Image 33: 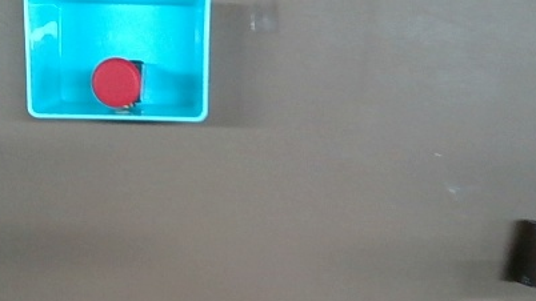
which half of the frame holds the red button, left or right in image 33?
left
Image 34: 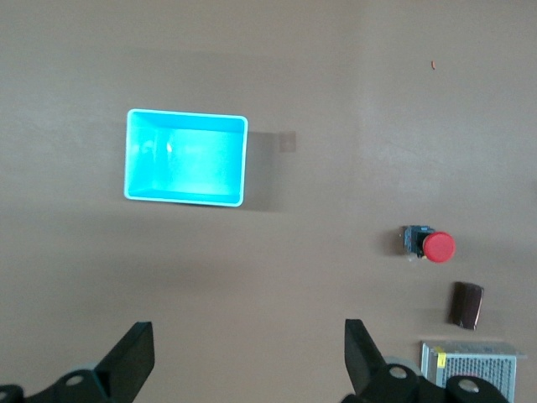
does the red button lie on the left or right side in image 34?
right
